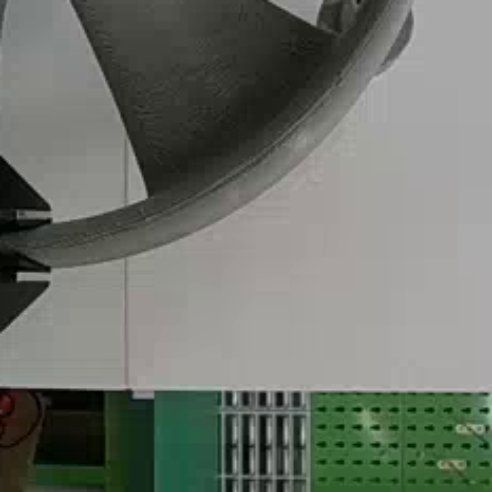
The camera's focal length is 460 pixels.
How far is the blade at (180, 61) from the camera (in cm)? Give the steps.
True span ~ 6.7 cm
Edge pixels: (112, 90), (291, 16)
Apparent span = sqrt((291 - 112)**2 + (90 - 16)**2) = 194 px
Distance from the camera = focal length * true span / apparent span = 460 * 6.7 / 194 = 15.9 cm
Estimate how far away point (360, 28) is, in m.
0.14
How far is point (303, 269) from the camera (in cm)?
40.8
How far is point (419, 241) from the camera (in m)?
0.40
